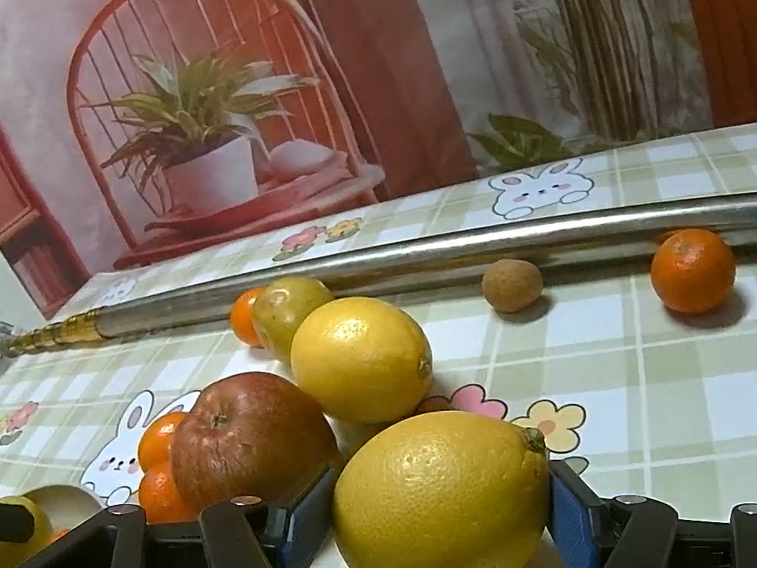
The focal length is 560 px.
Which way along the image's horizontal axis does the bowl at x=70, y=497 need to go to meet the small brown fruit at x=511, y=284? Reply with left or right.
right

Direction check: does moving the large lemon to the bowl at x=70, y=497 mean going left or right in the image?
left

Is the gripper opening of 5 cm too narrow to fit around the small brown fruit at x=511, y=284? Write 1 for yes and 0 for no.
0

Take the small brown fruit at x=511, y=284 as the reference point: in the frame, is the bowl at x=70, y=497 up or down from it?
down

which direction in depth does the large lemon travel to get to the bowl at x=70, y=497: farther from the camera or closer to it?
farther

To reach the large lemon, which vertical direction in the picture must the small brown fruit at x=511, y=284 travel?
down

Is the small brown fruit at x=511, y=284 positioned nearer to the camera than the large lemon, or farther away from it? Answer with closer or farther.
farther

